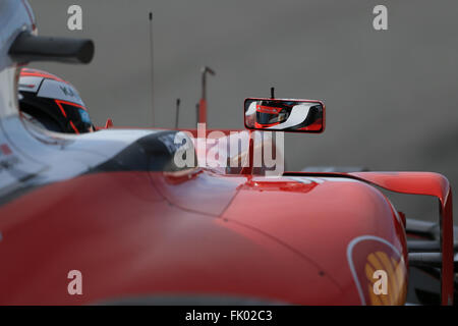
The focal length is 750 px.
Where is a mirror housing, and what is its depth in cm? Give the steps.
Position in the image: (284, 115)
Edges: (244, 113), (325, 117)
Apparent span = √((325 - 244)² + (117 - 113)²) = 81 px
True span ≈ 18.1 cm
Distance = focal length · true span / apparent span = 750 · 18.1 / 81 = 167.6 cm
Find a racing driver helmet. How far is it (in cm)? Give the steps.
Position in the image: (52, 103)
Edges: (19, 77), (93, 130)
Apparent span = √((93 - 19)² + (130 - 77)²) = 91 px
True span ≈ 21.9 cm
Distance = focal length · true span / apparent span = 750 · 21.9 / 91 = 180.5 cm
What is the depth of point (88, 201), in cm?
125.1
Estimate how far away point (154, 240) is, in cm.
123.1
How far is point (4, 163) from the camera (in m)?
1.269
